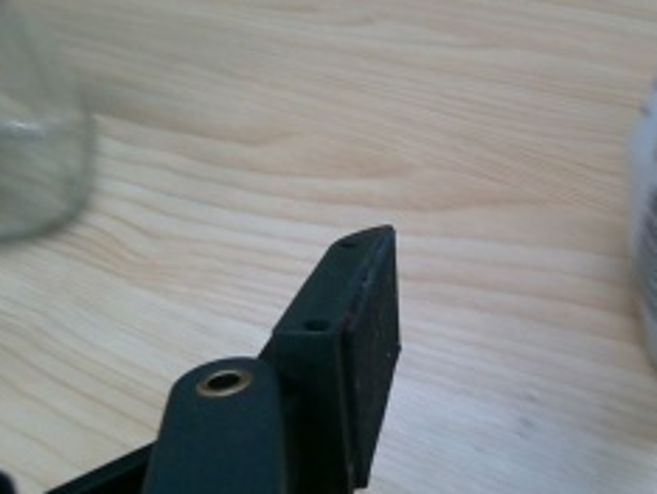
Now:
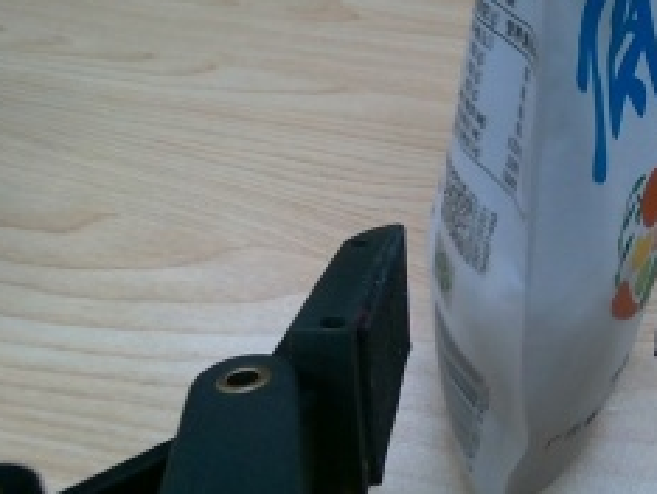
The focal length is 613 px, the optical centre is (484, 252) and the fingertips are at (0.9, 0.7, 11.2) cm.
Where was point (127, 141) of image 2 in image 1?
[302, 76]
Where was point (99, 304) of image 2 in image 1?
[297, 203]
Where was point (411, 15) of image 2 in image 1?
out of view
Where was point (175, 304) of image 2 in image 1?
[365, 208]
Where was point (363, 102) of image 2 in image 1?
[511, 57]
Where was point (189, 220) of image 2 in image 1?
[367, 142]
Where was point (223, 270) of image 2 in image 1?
[403, 184]
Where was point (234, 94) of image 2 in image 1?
[392, 43]
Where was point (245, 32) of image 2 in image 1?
out of view
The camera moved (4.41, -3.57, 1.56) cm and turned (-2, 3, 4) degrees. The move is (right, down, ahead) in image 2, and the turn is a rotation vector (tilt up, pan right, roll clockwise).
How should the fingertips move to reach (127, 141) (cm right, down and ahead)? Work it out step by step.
Same point in image 1: (302, 76)
Lens distortion: small
With the camera's turn undone = (302, 76) rotated by (2, -3, -4) degrees = (251, 64)
Shift in x = 251 − 127 = 124 px
Pixels from centre = 251 − 484 = -233 px
Depth = (focal length × move right − pixels from centre × move ahead) / shift = (613 × 4.41 − (-233) × 1.56) / 124 = (2703.33 − (-363.48)) / 124 = 3066.81 / 124 = 24.7 cm
Right of the camera = (x − centre x) × depth / focal length = (127 − 484) × 24.7 / 613 = -14.4 cm
Down from the camera = (y − centre y) × depth / focal length = (141 − 252) × 24.7 / 613 = -4.5 cm
Offset = (right, down, depth) − fingertips = (-14.4, -4.5, 24.7) − (0.9, 0.7, 11.2) = (-15.3, -5.2, 13.5) cm
Would the fingertips close on that exact spot? no
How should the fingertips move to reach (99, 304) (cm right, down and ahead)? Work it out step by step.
Same point in image 1: (297, 203)
Lens distortion: small
With the camera's turn undone = (297, 203) rotated by (2, -3, -4) degrees = (257, 195)
Shift in x = 257 − 99 = 158 px
Pixels from centre = 257 − 484 = -227 px
Depth = (focal length × move right − pixels from centre × move ahead) / shift = (613 × 4.41 − (-227) × 1.56) / 158 = (2703.33 − (-354.12)) / 158 = 3057.45 / 158 = 19.4 cm
Right of the camera = (x − centre x) × depth / focal length = (99 − 484) × 19.4 / 613 = -12.2 cm
Down from the camera = (y − centre y) × depth / focal length = (304 − 252) × 19.4 / 613 = 1.6 cm
Offset = (right, down, depth) − fingertips = (-12.2, 1.6, 19.4) − (0.9, 0.7, 11.2) = (-13.1, 0.9, 8.2) cm
Would the fingertips close on that exact spot? no
